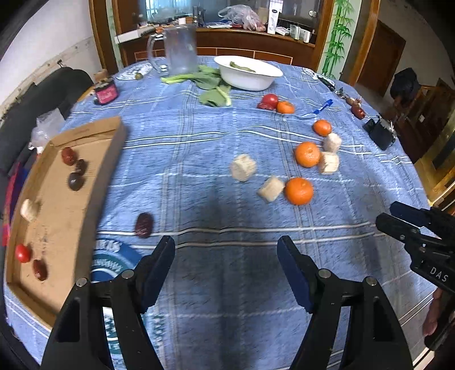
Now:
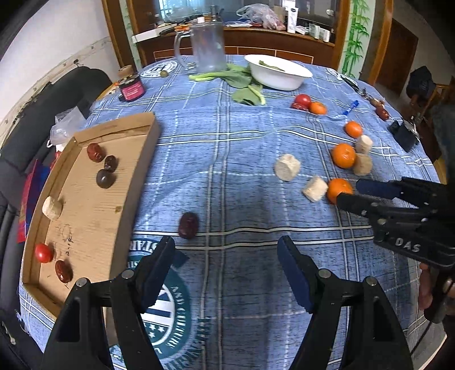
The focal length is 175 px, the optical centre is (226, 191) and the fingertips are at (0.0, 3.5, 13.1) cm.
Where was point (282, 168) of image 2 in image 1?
[237, 169]
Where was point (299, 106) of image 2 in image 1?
[265, 106]
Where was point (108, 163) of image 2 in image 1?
[79, 166]
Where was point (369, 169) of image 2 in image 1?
[335, 167]
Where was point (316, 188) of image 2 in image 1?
[272, 188]
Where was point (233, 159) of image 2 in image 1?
[189, 161]
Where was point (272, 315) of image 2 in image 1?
[224, 315]
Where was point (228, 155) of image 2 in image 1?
[185, 157]
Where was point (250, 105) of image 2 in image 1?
[214, 106]
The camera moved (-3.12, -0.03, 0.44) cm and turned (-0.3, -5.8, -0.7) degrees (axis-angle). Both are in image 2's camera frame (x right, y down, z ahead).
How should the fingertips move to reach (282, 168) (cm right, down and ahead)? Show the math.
Same point in image 1: (237, 169)
Lens distortion: too large to triangulate
Depth by eye ≈ 18.9 cm
Right of the camera ≈ 6.4 cm
Down from the camera ≈ -2.6 cm
From the fingertips = (right, down, depth) − fingertips = (6.4, -2.6, 18.9) − (0.0, 3.5, 13.1) = (6.4, -6.1, 5.8) cm
Between the fingers? no
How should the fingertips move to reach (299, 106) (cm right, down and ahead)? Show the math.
Same point in image 1: (265, 106)
Lens distortion: too large to triangulate
Depth by eye ≈ 26.8 cm
Right of the camera ≈ 13.0 cm
Down from the camera ≈ -15.3 cm
From the fingertips = (right, down, depth) − fingertips = (13.0, -15.3, 26.8) − (0.0, 3.5, 13.1) = (13.0, -18.8, 13.7) cm
Between the fingers? no
